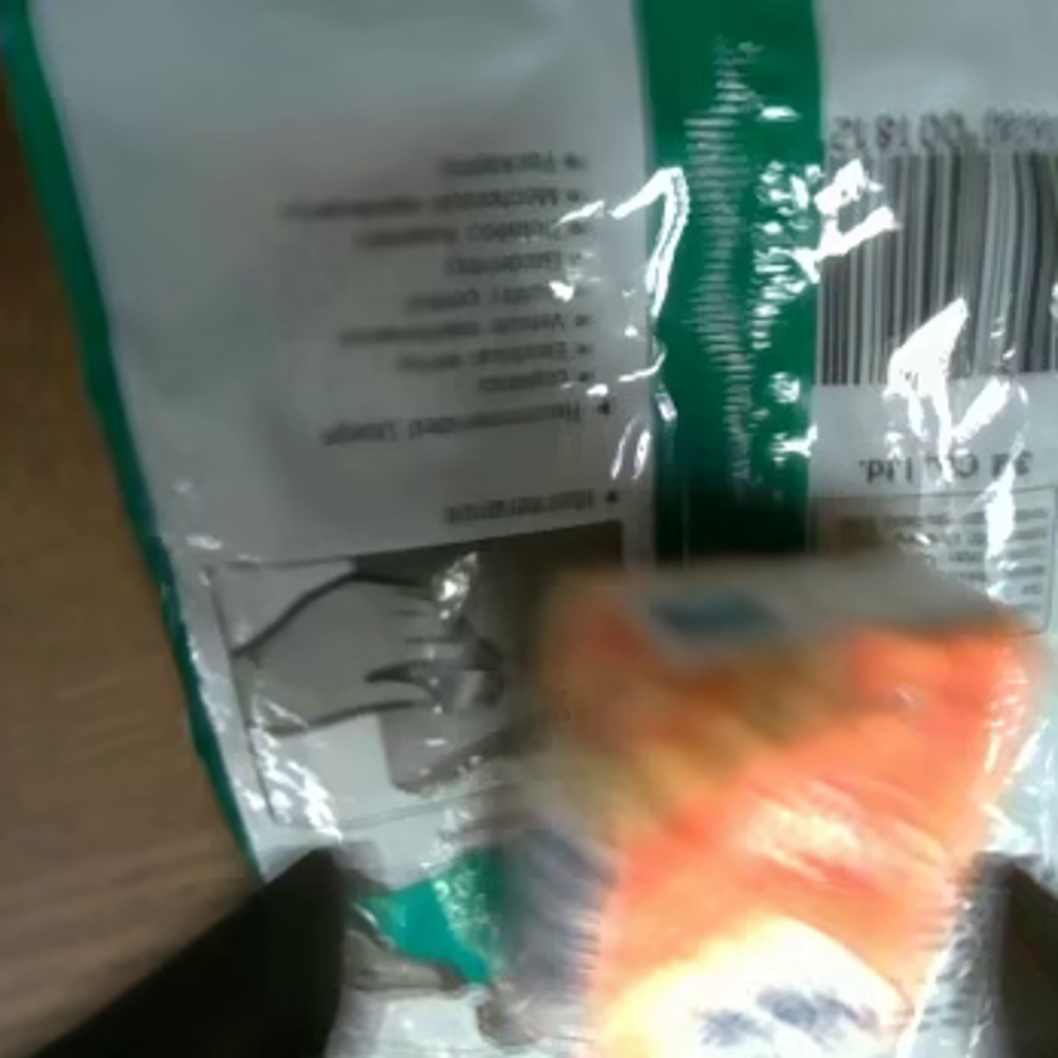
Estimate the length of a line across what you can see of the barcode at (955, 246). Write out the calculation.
Real size ≈ 3.0 cm
Endpoints: (955, 126), (955, 376)
Size in pixels = 376 − 126 = 250 px
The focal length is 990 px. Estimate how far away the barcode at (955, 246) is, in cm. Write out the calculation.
Distance from the camera = focal length × real size ÷ size in pixels = 990 × 3.0 ÷ 250 = 11.9 cm
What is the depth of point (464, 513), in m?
0.123
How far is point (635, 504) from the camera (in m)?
0.127
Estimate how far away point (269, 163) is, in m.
0.107
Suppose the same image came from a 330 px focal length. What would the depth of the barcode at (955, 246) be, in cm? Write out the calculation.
Distance from the camera = focal length × real size ÷ size in pixels = 330 × 3.0 ÷ 250 = 4.0 cm
